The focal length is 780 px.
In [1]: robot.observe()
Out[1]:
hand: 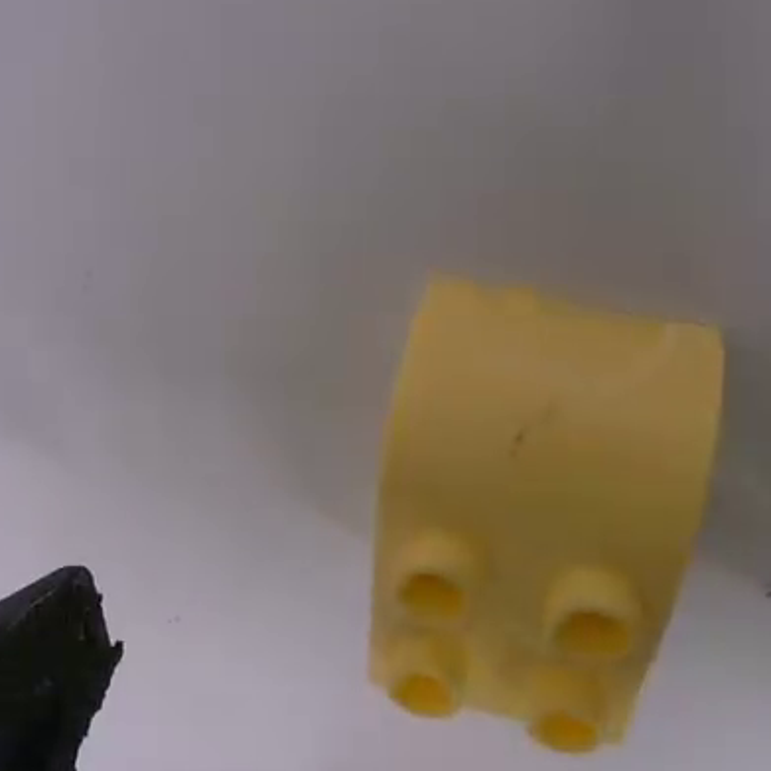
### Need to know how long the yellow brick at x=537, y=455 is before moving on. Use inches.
That's around 1.9 inches.

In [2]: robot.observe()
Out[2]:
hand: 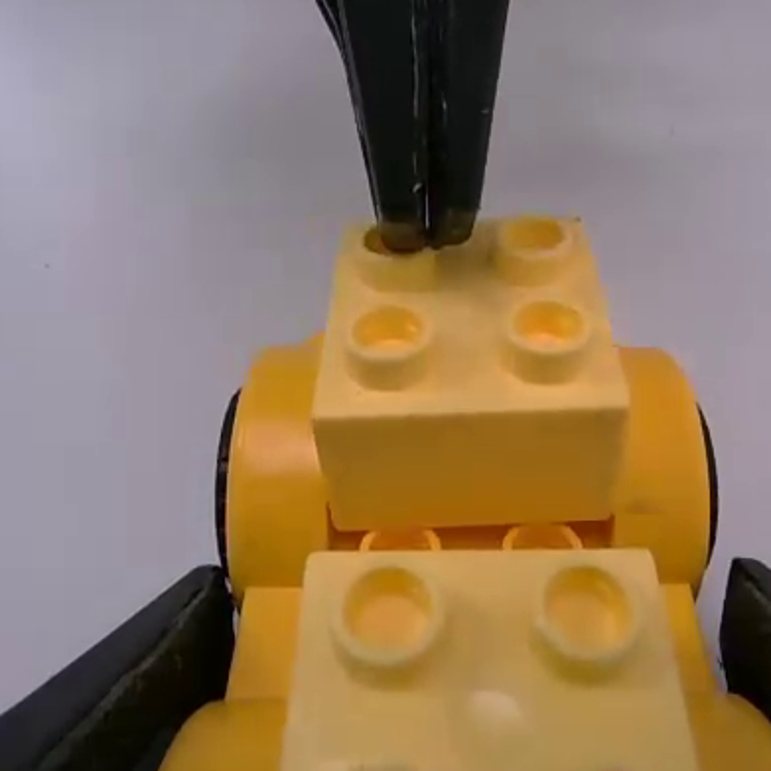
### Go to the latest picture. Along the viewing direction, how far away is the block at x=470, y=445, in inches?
Roughly 3.1 inches.

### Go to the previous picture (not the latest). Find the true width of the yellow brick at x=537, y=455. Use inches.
My estimate is 1.2 inches.

